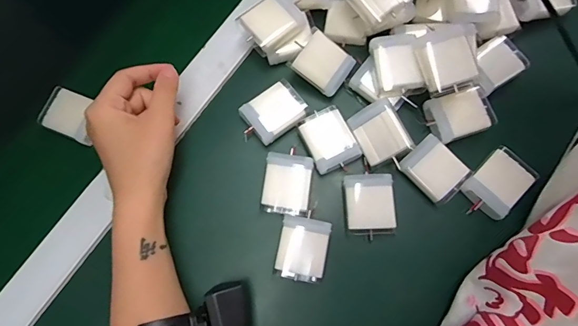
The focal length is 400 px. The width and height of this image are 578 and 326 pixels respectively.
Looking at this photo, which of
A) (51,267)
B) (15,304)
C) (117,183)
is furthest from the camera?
(51,267)

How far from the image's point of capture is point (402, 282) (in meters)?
0.345

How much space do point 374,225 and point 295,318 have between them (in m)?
0.106

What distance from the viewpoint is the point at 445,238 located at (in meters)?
0.346

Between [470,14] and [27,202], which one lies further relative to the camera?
[27,202]

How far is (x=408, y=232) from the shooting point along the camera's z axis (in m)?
0.351

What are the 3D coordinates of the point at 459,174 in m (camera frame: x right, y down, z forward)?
(0.147, 0.010, 0.343)

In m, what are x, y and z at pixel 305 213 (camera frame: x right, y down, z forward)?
(0.014, 0.044, 0.343)

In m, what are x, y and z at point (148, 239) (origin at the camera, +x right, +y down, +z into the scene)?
(-0.106, 0.057, 0.299)

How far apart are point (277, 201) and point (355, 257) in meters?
0.085

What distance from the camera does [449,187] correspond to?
340mm

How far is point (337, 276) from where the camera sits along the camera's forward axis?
352 millimetres

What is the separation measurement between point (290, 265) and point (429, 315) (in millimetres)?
127

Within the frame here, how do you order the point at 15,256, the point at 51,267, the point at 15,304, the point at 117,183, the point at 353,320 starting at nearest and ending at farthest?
the point at 117,183, the point at 353,320, the point at 15,256, the point at 15,304, the point at 51,267

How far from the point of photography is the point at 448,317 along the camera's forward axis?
0.317m

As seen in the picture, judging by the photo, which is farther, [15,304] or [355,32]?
[15,304]

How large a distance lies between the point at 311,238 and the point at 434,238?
0.108 meters

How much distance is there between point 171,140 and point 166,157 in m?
0.015

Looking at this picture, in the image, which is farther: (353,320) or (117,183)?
(353,320)

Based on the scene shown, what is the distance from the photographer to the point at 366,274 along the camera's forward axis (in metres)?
0.350

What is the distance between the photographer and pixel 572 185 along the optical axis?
0.281 meters

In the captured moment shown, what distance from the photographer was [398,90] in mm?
351

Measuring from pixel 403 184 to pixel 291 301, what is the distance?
143 millimetres
